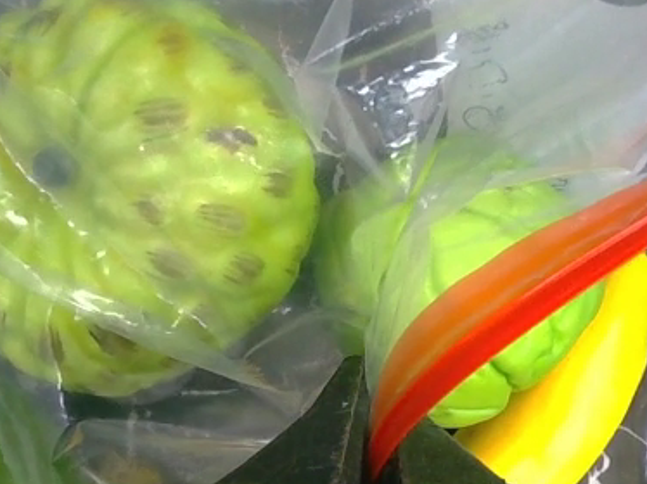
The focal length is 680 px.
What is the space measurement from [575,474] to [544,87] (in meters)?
0.108

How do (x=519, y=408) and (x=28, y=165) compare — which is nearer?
(x=28, y=165)

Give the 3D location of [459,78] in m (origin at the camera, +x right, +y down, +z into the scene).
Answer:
(0.038, -0.045, 0.189)

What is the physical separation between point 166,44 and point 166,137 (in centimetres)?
2.0

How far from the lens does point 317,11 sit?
18.9 centimetres

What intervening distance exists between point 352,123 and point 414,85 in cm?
2.1

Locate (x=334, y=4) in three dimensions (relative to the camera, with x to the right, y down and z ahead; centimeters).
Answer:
(0.3, -6.5, 18.9)

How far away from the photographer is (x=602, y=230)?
0.309ft

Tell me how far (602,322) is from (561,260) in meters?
0.091

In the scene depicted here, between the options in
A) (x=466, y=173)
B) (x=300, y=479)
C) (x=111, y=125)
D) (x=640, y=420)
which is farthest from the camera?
(x=640, y=420)

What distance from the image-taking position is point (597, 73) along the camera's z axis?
0.633ft

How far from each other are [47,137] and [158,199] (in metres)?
0.026

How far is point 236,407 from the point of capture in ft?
0.605

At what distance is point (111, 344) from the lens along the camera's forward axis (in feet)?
0.488

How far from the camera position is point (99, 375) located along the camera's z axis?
0.501ft

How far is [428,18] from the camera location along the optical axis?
0.629 ft

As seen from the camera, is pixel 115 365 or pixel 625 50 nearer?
pixel 115 365

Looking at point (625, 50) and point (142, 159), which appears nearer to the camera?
point (142, 159)

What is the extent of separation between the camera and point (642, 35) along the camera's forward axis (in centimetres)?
19.7

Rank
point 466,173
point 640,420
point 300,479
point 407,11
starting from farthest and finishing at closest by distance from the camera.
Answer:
point 640,420 → point 407,11 → point 466,173 → point 300,479

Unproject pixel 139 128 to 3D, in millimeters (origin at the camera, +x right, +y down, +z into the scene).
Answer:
(-36, -22, 140)

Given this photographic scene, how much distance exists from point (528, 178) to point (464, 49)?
4.5 centimetres

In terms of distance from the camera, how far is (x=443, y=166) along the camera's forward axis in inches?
6.88
